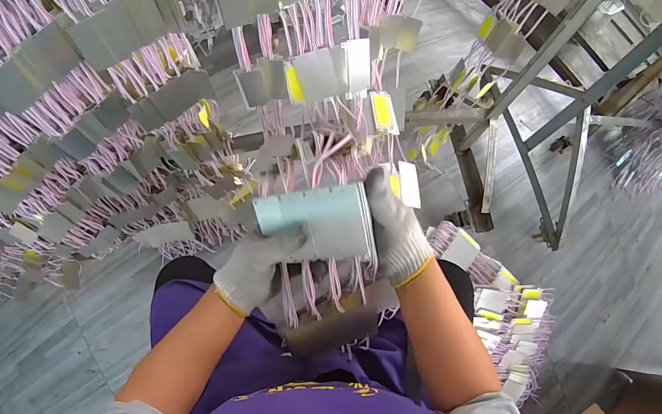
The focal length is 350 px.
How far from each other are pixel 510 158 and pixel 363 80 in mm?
822

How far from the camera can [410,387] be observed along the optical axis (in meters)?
0.473

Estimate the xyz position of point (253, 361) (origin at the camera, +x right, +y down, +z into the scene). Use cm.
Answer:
(-11.9, 23.6, 49.8)

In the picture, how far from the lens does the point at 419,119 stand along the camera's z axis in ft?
2.415

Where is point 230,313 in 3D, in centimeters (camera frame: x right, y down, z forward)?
(-11.5, 11.9, 37.7)

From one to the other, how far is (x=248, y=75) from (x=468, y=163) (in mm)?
704

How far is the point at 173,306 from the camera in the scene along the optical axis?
0.539 metres

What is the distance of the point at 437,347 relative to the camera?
37.3cm

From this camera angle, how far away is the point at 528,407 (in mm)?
842

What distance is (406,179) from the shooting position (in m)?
0.527

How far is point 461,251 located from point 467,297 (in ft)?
0.865

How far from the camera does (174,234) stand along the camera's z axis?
33.56 inches

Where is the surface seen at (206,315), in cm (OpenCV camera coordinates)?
(-13.8, 11.8, 36.1)

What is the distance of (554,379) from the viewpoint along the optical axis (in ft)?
2.868

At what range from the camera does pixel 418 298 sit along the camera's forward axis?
396mm

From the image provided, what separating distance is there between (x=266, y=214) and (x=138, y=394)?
0.819 ft
